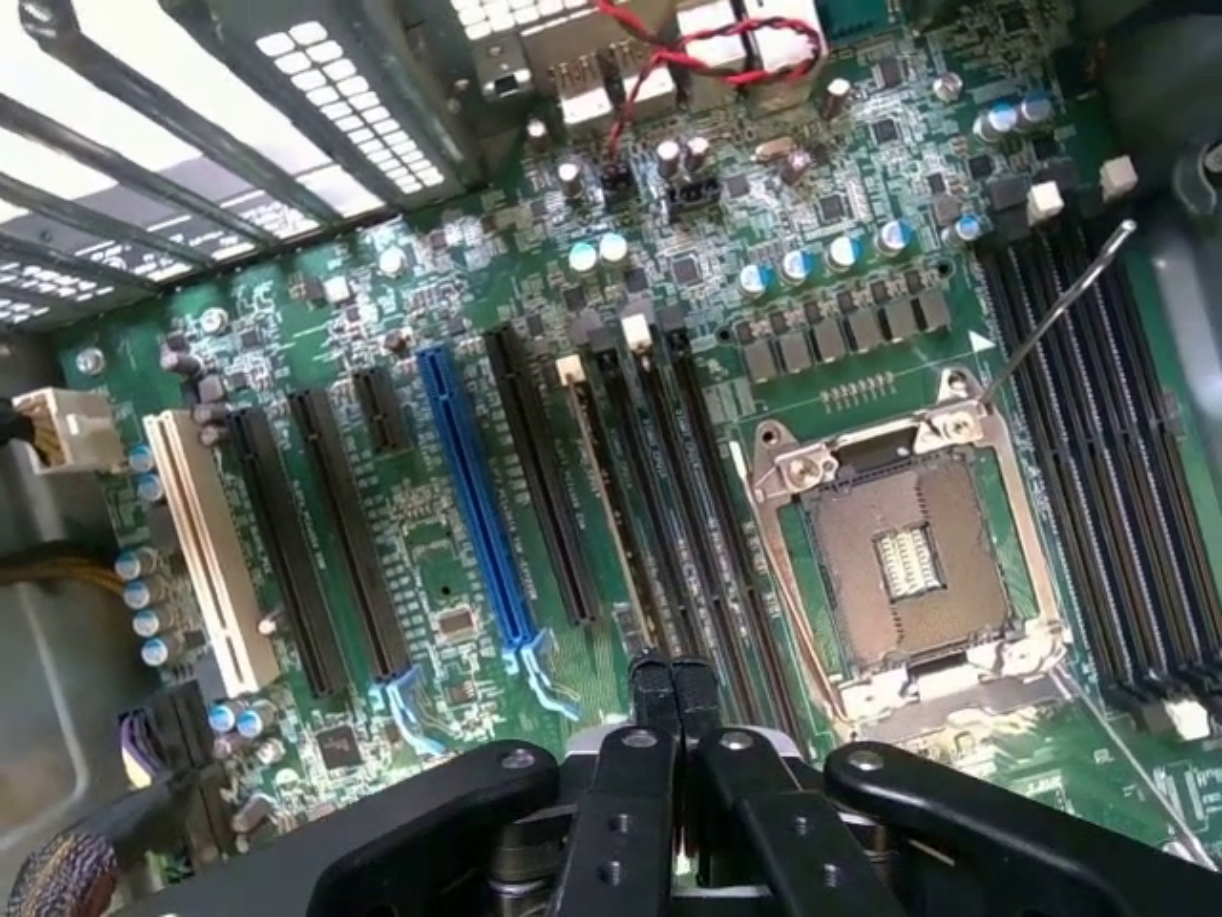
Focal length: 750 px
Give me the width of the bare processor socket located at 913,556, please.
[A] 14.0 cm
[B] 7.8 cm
[B]
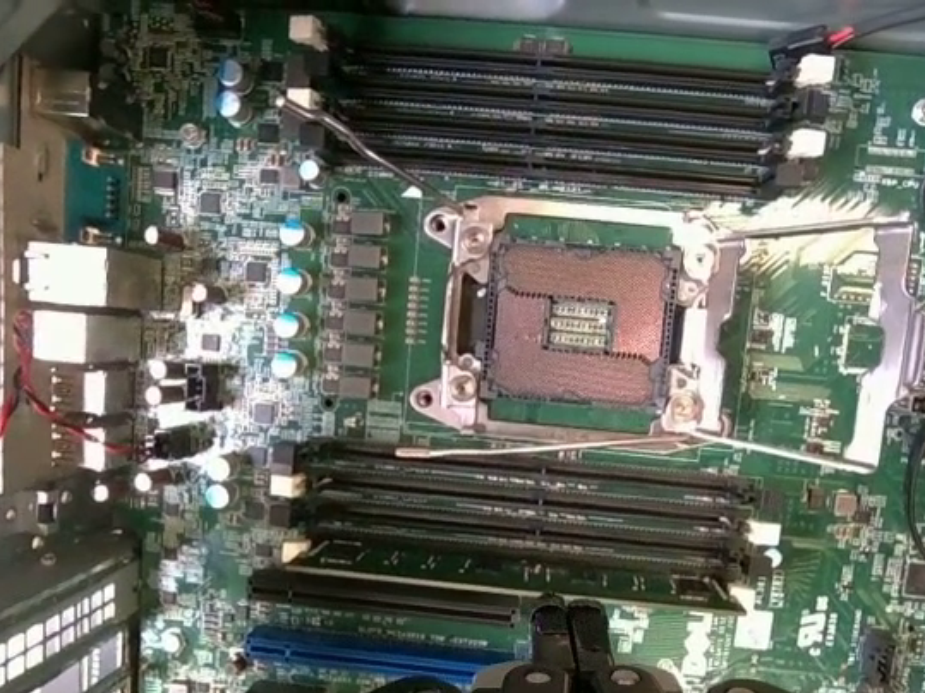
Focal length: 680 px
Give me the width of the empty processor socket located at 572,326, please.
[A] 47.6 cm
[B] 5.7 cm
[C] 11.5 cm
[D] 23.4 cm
[B]
